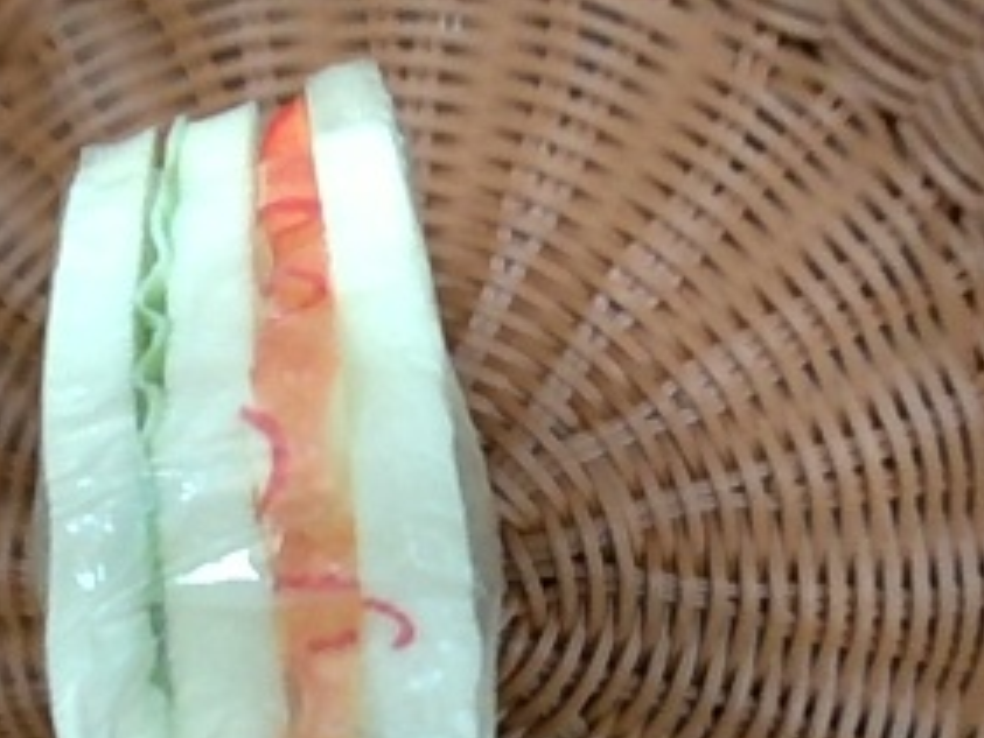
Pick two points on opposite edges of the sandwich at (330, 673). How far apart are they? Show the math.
True span ≈ 4.7 cm
Opposite edges: (51, 680), (492, 669)
Span in pixels = √((492 - 51)² + (680 - 669)²) = 441 px
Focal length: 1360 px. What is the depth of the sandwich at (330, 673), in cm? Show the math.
Depth = focal length · true span / span in pixels = 1360 · 4.7 / 441 = 14.5 cm
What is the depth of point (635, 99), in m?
0.22
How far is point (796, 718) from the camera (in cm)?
23.3
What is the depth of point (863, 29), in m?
0.21
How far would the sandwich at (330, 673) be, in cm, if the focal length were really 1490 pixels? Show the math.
Depth = focal length · true span / span in pixels = 1490 · 4.7 / 441 = 15.9 cm
